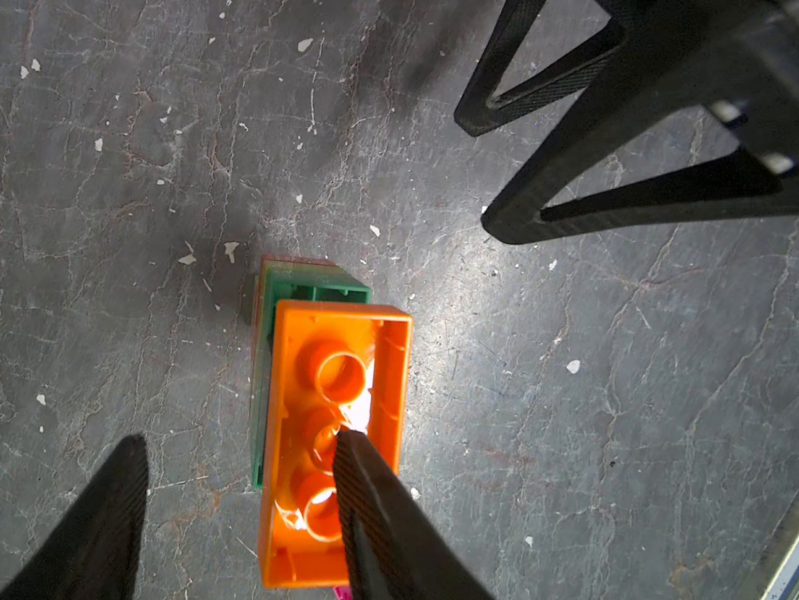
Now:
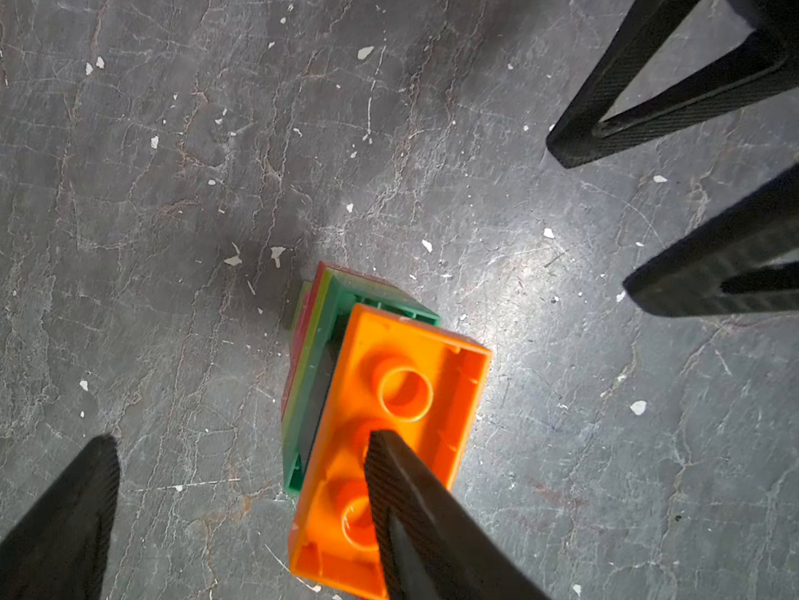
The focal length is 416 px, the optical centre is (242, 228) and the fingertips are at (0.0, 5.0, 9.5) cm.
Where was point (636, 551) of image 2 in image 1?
[578, 499]
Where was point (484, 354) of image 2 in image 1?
[406, 321]
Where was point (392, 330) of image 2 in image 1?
[318, 319]
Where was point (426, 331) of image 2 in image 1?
[352, 311]
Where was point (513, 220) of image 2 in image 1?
[453, 200]
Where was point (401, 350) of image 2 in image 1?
[333, 335]
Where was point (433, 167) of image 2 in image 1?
[376, 154]
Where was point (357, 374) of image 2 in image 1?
[295, 365]
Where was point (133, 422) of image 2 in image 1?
[95, 431]
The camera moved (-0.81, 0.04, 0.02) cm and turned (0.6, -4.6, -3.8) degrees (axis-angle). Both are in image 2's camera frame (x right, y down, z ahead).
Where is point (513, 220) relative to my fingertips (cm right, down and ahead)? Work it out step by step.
Match in image 1: (453, 200)
Lens distortion: small
Without the rotation = (453, 200) rotated by (-0.6, 4.6, 3.8) degrees = (498, 219)
Parallax in x = 498 − 513 = -15 px
Pixels from centre = 498 − 242 = 256 px
Depth = (focal length × move right − pixels from centre × move ahead) ÷ parallax = (416 × (-0.81) − 256 × 0.02) ÷ (-15) = (-336.96 − 5.12) ÷ (-15) = -342.08 ÷ (-15) = 22.8 cm
Right of the camera = (x − centre x) × depth ÷ focal length = (513 − 242) × 22.8 ÷ 416 = 14.9 cm
Down from the camera = (y − centre y) × depth ÷ focal length = (220 − 228) × 22.8 ÷ 416 = -0.4 cm
From the fingertips = (right, down, depth) − fingertips = (14.9, -0.4, 22.8) − (0.0, 5.0, 9.5) = (14.9, -5.4, 13.3) cm
If I closed now, would that point be between the fingertips? no
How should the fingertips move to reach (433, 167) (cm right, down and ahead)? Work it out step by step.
Match in image 1: (376, 154)
Lens distortion: small
Without the rotation = (376, 154) rotated by (-0.6, 4.6, 3.8) degrees = (418, 167)
Parallax in x = 418 − 433 = -15 px
Pixels from centre = 418 − 242 = 176 px
Depth = (focal length × move right − pixels from centre × move ahead) ÷ parallax = (416 × (-0.81) − 176 × 0.02) ÷ (-15) = (-336.96 − 3.52) ÷ (-15) = -340.48 ÷ (-15) = 22.7 cm
Right of the camera ≈ 10.5 cm
Down from the camera ≈ -3.1 cm
From the fingertips = (right, down, depth) − fingertips = (10.5, -3.1, 22.7) − (0.0, 5.0, 9.5) = (10.5, -8.1, 13.2) cm
If I closed now, would that point be between the fingertips? no
